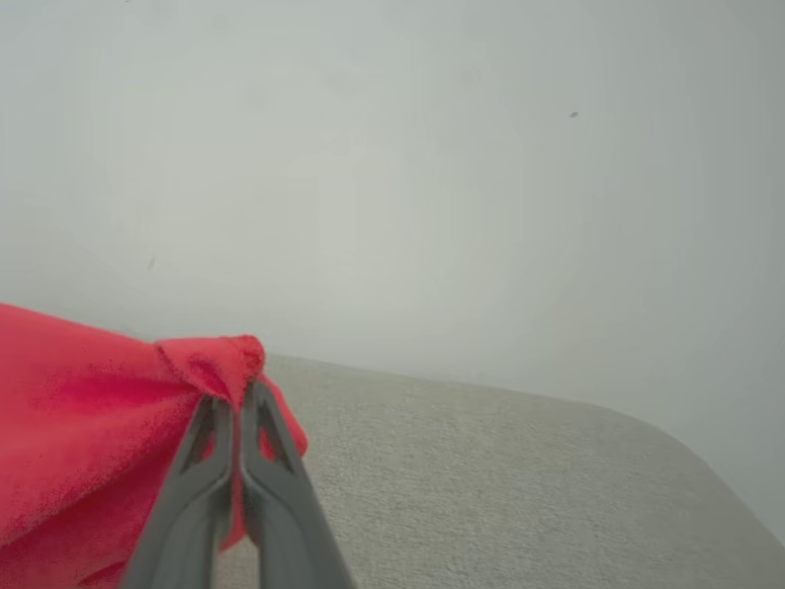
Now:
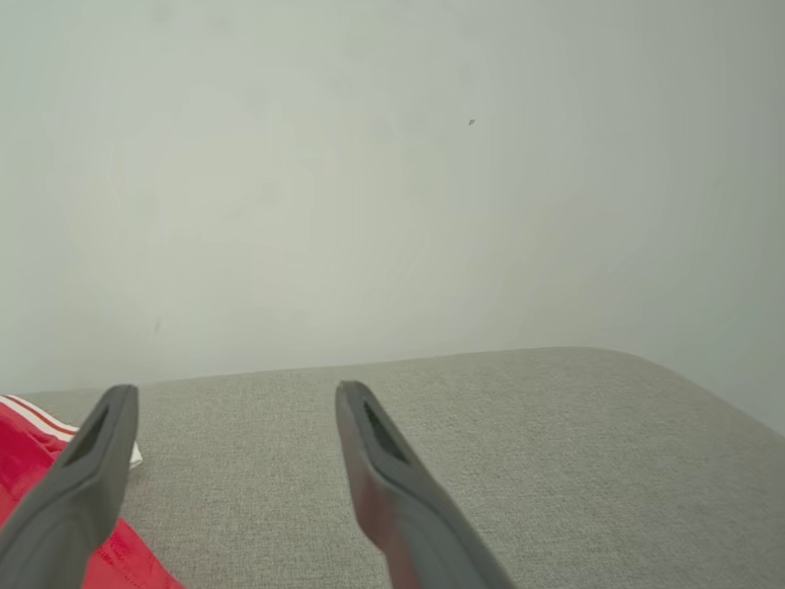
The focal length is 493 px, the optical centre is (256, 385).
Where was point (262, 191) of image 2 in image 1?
[305, 135]
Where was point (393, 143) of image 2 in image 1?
[475, 114]
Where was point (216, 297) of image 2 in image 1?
[225, 247]
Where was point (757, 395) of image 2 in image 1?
[780, 498]
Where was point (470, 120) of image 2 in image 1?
[575, 111]
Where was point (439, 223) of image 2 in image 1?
[501, 225]
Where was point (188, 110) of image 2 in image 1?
[239, 12]
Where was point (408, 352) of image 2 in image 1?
[422, 361]
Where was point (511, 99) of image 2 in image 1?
[630, 97]
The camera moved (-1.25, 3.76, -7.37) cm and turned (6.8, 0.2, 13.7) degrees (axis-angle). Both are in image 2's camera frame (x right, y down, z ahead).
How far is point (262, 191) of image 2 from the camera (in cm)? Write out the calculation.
In image 1: (305, 135)
Lens distortion: small
Without the rotation = (305, 135) rotated by (-6.8, -0.2, -13.7) degrees = (250, 200)
Parallax in x = 250 - 262 = -12 px
Pixels from centre = 250 - 256 = -6 px
Depth = (focal length * move right - pixels from centre * move ahead) / parallax = (493 * (-1.25) - (-6) * (-7.37)) / (-12) = (-616.25 - 44.22) / (-12) = -660.47 / (-12) = 55.0 cm
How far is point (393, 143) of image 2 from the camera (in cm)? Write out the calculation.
In image 1: (475, 114)
Lens distortion: small
Without the rotation = (475, 114) rotated by (-6.8, -0.2, -13.7) degrees = (401, 145)
Parallax in x = 401 - 393 = 8 px, too small to triangulate
Depth ~ 53.5 cm
